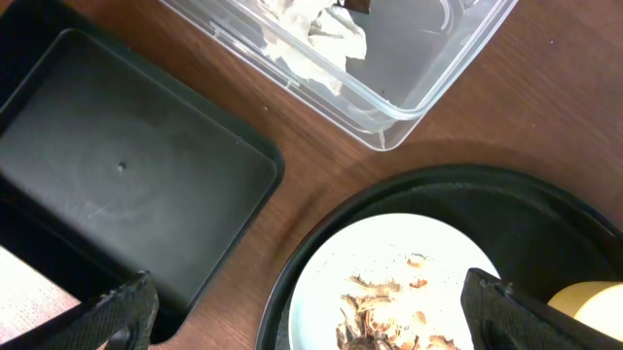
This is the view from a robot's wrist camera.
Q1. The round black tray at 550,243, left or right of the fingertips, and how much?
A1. About 21.9 centimeters right, I think.

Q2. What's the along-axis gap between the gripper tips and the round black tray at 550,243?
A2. About 16.2 centimeters along the axis.

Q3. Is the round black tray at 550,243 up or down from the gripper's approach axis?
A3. It's down in the gripper's frame.

